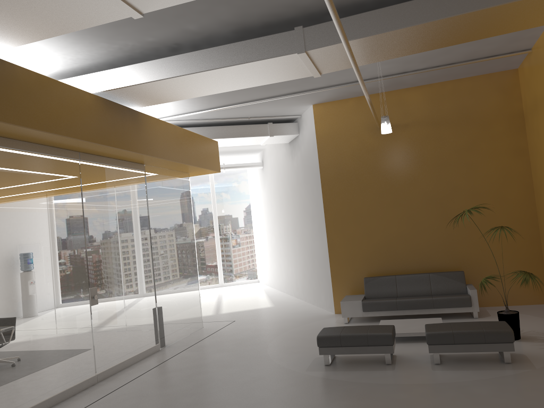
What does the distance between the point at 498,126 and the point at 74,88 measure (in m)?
7.56

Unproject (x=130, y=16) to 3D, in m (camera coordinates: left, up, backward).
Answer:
(1.37, 1.83, -4.58)

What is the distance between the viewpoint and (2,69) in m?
5.02

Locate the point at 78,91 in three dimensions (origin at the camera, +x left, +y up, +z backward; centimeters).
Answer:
(253, 147, -617)

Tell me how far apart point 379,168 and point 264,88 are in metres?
2.93

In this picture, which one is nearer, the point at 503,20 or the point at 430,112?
the point at 503,20

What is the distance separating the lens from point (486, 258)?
9111 millimetres

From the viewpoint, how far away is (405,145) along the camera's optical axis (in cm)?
960

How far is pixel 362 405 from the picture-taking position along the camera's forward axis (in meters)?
4.83

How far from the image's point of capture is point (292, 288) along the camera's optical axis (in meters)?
13.1

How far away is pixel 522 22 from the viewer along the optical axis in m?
5.70

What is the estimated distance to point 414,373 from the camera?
565 cm

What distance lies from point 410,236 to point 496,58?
3618 millimetres

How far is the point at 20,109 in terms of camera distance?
5.19 m

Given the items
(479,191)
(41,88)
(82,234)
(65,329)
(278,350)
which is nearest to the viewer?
(41,88)

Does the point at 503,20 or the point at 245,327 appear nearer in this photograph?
the point at 503,20

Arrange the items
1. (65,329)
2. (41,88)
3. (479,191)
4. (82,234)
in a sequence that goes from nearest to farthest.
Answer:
(41,88) → (65,329) → (82,234) → (479,191)

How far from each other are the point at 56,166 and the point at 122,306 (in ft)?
7.92

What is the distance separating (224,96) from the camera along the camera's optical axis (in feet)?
29.4

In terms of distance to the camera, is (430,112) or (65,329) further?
(430,112)

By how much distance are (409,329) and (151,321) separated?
169 inches

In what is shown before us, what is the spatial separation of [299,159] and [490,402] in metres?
7.65

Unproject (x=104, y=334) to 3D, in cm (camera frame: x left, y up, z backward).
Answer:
(245, -191, -688)
